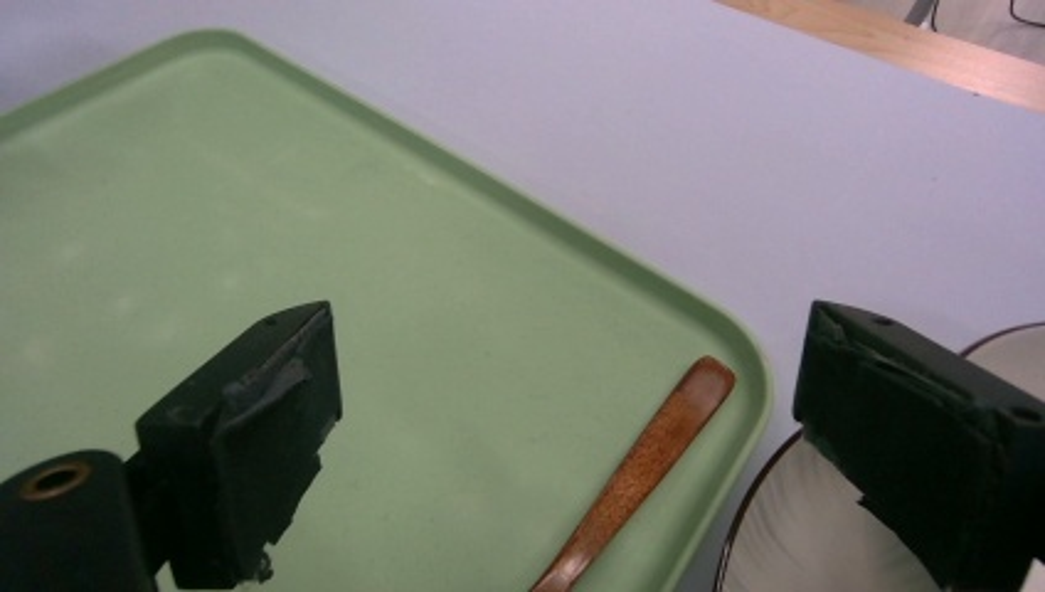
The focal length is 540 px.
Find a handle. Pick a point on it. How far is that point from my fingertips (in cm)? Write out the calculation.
Where the fingertips would meet: pixel (563, 336), depth ≈ 11.2 cm
Handle: pixel (639, 474), depth ≈ 17.4 cm
Ahead = object depth − fingertip depth = 17.4 − 11.2 = 6.2 cm
Right of the fingertips ≈ 3.0 cm
Down from the fingertips ≈ 5.0 cm
Total distance = √(ahead² + right² + down²) = √(6.2² + 3.0² + 5.0²) = 8.5 cm
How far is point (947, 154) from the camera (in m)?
0.271
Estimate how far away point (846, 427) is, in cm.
8.3
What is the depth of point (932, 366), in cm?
7.1
